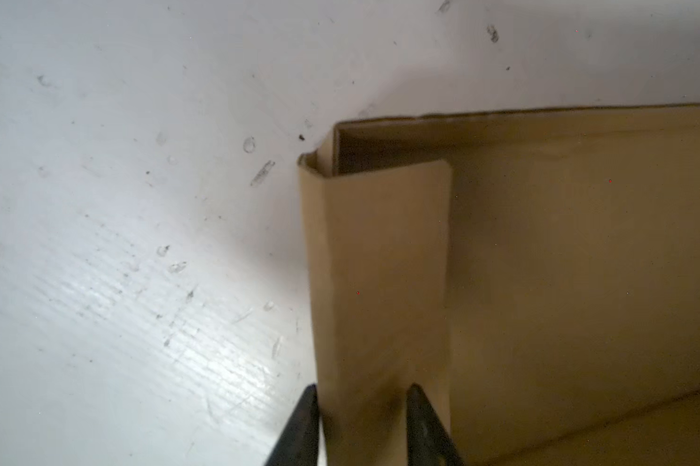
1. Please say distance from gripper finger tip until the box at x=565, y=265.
The distance from the fingertips to the box is 11.9 centimeters.
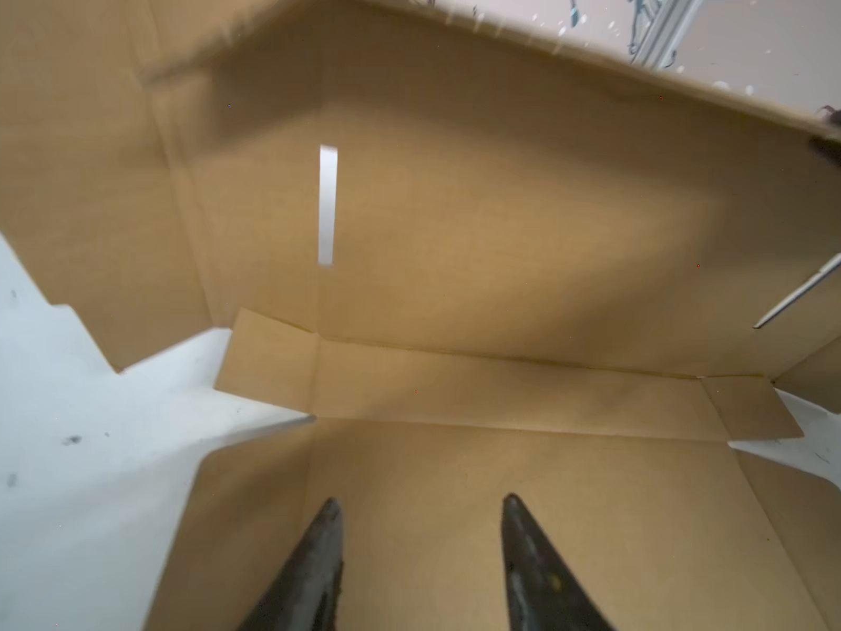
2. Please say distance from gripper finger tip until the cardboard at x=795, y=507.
The distance from the fingertips to the cardboard at x=795, y=507 is 26.8 centimeters.
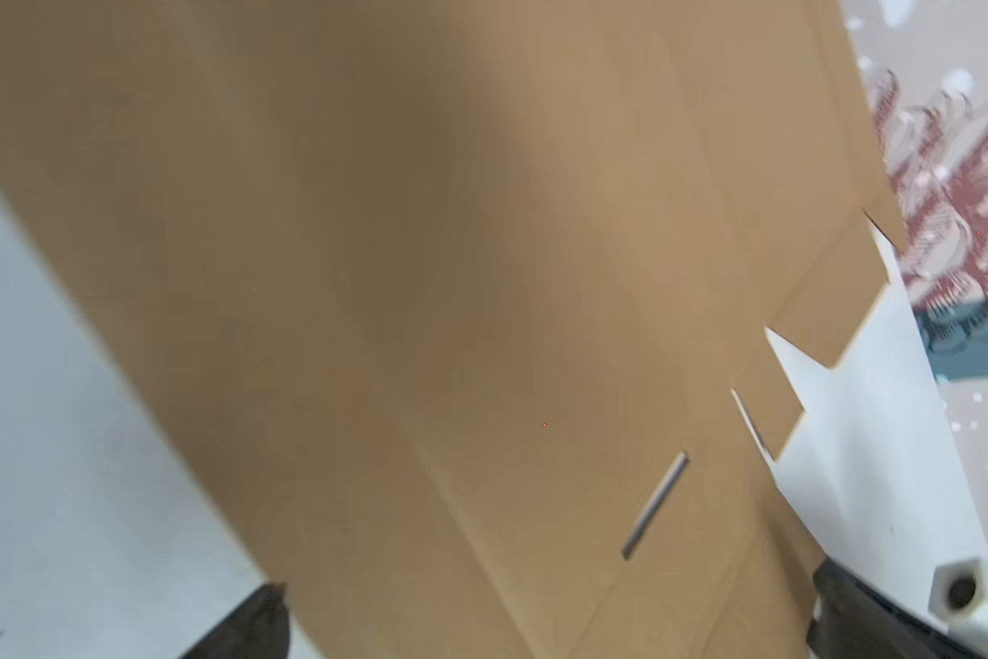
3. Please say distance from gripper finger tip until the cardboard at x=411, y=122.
The distance from the fingertips to the cardboard is 14.3 centimeters.
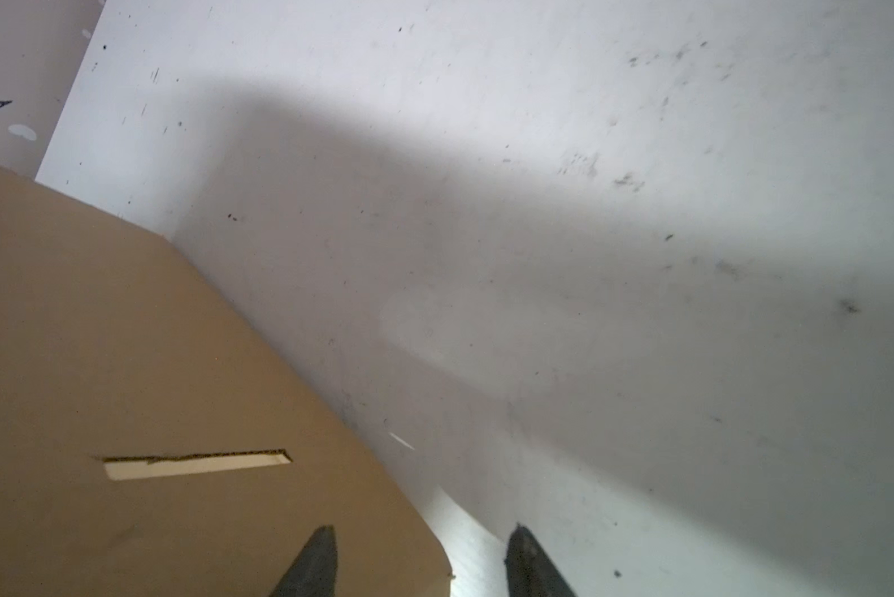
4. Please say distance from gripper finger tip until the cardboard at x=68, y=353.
The distance from the fingertips to the cardboard is 11.9 centimeters.
